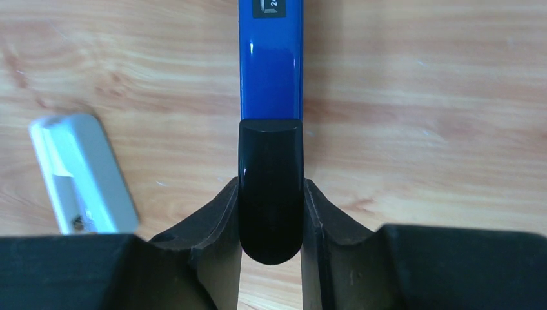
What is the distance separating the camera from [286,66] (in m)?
0.127

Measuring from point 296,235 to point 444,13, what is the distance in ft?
0.455

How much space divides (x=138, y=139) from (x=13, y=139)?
0.128 m

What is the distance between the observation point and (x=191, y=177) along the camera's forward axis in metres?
0.213

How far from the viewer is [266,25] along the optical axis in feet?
0.408

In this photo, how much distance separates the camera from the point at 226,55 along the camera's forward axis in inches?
6.99

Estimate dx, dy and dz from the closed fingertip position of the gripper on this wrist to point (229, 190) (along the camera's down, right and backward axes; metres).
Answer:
(-0.001, -0.013, 0.023)

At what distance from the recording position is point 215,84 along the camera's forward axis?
0.608 feet

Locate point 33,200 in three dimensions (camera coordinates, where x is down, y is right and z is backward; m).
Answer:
(0.045, -0.226, -0.261)

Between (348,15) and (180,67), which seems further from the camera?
(180,67)

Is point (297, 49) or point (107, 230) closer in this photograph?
point (297, 49)

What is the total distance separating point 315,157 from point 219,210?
10.0 cm

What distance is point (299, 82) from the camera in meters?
0.129

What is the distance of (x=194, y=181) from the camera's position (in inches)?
8.42

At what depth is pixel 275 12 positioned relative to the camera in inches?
4.85

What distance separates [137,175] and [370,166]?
0.179 m

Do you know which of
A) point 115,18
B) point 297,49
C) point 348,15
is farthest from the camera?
point 115,18

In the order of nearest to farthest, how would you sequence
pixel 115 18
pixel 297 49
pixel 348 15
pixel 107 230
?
1. pixel 297 49
2. pixel 348 15
3. pixel 115 18
4. pixel 107 230

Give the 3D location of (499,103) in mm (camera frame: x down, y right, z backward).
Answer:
(-28, 127, -152)

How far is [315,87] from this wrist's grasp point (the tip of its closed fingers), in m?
0.071

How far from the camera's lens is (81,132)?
197 mm

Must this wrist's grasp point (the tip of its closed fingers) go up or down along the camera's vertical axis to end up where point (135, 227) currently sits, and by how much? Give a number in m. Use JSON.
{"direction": "down", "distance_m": 0.044}

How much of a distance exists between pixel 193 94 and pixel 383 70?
123 millimetres

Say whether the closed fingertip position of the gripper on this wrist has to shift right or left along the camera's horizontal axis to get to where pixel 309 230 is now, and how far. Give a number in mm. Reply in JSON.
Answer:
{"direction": "right", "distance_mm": 20}

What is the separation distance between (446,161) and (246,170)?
0.126 m

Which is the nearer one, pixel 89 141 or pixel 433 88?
pixel 433 88

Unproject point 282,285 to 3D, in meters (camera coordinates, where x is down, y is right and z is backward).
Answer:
(0.108, 0.009, -0.227)
